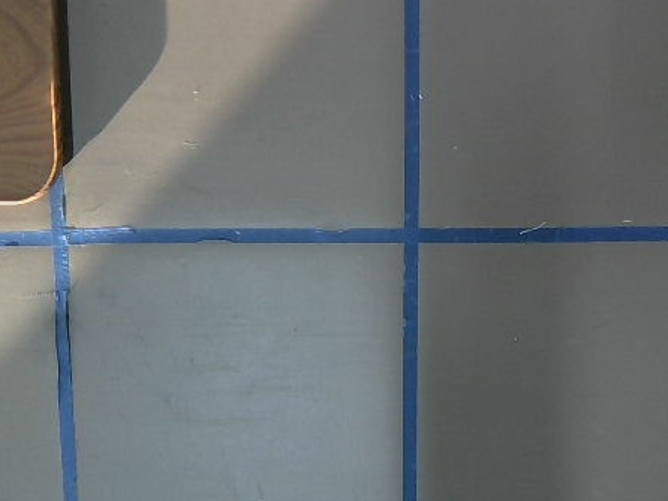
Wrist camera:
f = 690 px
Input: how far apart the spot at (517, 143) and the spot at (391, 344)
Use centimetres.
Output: roughly 16.0 cm
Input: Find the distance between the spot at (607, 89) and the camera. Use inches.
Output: It's about 17.8 in away.
